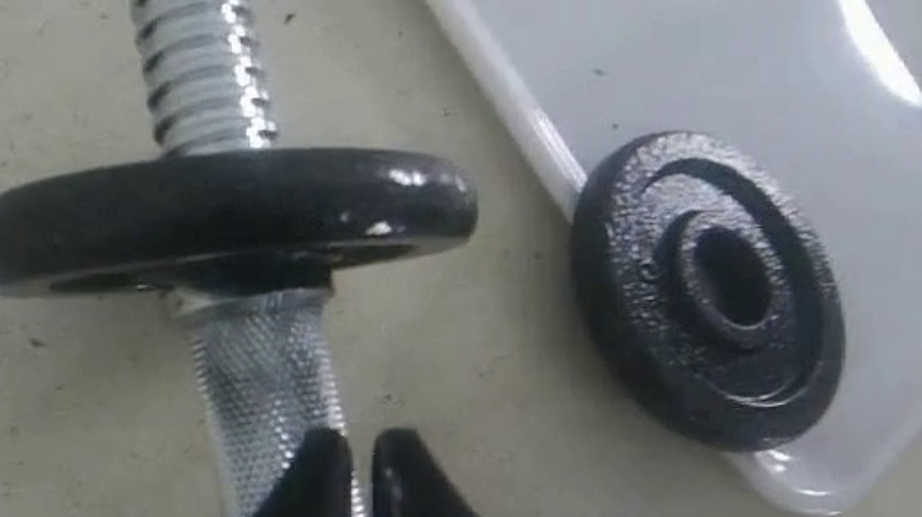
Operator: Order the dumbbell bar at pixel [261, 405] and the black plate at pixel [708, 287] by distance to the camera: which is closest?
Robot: the dumbbell bar
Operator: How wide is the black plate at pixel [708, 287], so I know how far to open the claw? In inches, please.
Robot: ~3.6 in
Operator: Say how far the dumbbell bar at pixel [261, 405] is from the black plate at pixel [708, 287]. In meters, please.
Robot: ~0.144 m
